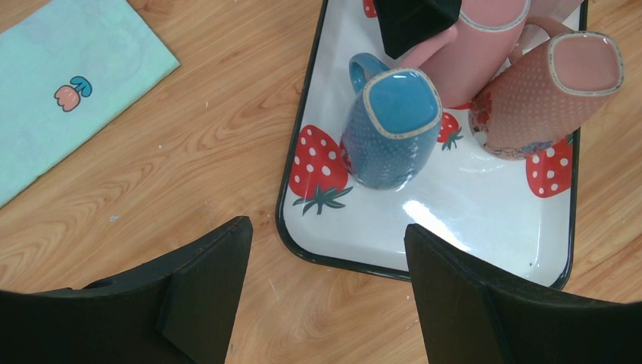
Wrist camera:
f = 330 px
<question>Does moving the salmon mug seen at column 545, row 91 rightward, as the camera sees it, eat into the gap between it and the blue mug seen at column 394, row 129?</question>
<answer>no</answer>
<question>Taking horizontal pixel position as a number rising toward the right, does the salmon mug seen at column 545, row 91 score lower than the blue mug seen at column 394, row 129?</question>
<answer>no</answer>
